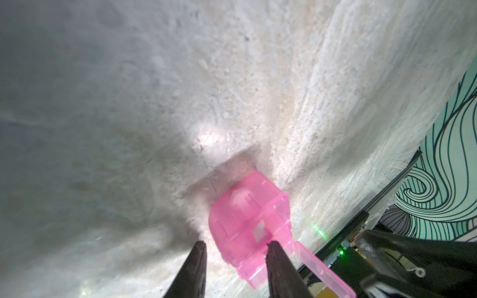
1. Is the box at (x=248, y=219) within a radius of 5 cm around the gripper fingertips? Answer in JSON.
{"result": true}
